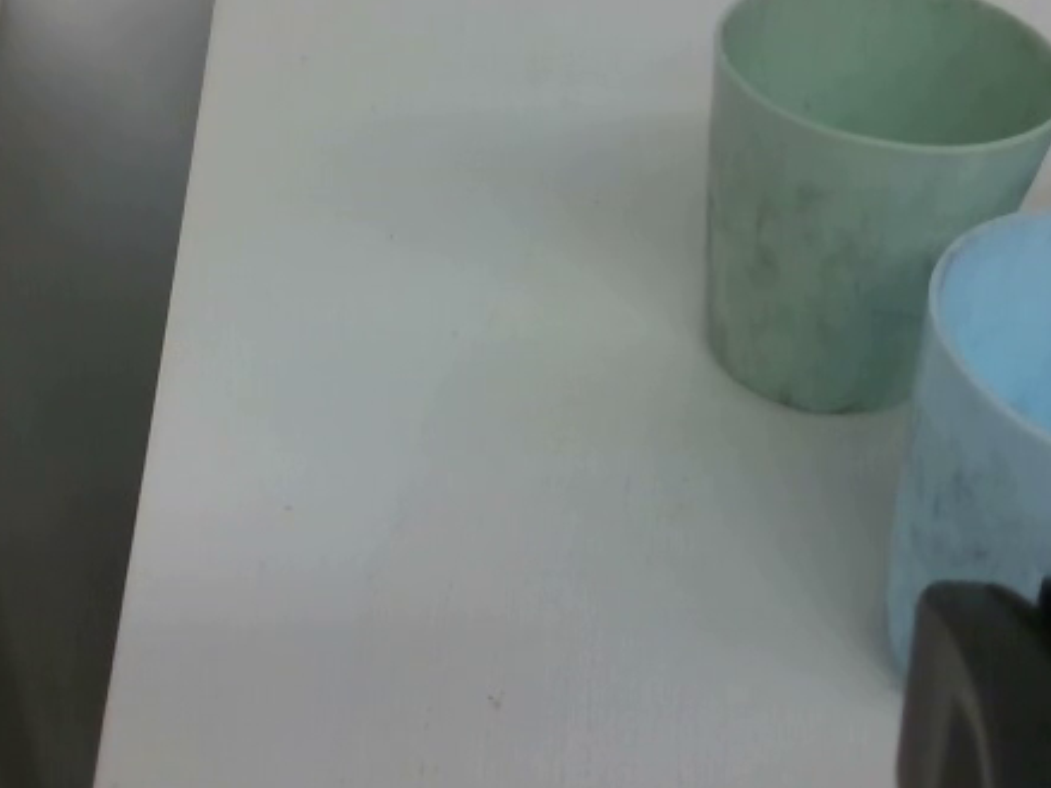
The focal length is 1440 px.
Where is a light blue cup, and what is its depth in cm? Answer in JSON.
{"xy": [1018, 422], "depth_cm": 24.2}
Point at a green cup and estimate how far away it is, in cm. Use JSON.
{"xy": [884, 108], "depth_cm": 37.6}
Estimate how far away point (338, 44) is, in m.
0.53
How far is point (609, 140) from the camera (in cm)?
48.0
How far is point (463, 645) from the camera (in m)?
0.31
